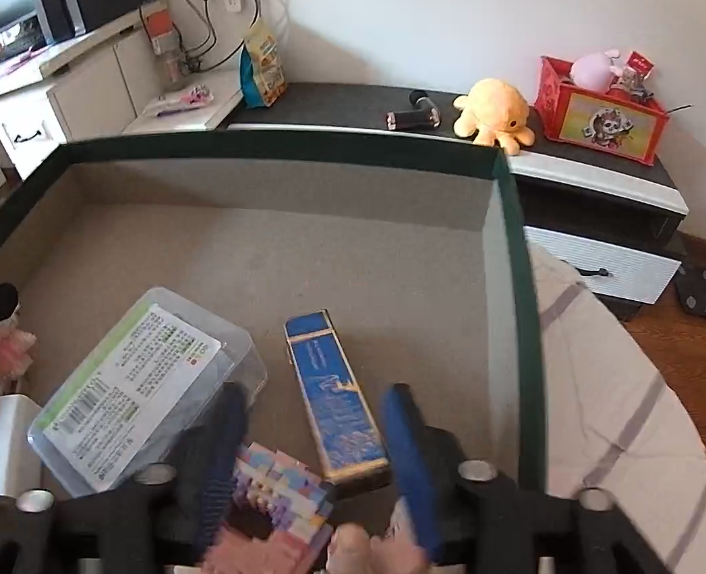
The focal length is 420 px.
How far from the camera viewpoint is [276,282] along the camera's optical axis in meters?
0.21

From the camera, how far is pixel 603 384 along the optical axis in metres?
0.17

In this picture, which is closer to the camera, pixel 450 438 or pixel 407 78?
pixel 450 438

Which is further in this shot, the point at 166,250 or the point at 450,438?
the point at 166,250

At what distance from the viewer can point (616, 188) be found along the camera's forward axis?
0.80 metres

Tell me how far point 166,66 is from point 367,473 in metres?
1.28

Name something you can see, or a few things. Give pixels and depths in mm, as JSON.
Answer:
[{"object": "yellow plush octopus", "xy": [491, 110], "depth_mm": 828}, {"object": "red toy crate", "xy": [599, 114], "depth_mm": 826}, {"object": "printed label", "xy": [148, 382], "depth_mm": 135}, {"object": "blue carton", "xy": [334, 390], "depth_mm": 145}]

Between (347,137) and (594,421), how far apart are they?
0.18m

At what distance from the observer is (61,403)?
0.13m

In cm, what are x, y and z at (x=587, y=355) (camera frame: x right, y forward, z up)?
(11.4, 17.7, -3.2)

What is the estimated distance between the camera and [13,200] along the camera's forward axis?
189 millimetres

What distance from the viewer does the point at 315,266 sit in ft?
0.70

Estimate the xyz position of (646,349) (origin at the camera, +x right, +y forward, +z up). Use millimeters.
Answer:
(856, 977, -173)

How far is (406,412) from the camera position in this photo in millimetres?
100

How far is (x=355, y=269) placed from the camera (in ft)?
0.70

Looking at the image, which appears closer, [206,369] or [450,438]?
[450,438]

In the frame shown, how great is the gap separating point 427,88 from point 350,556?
1.22 meters

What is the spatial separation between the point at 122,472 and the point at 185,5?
1313 mm
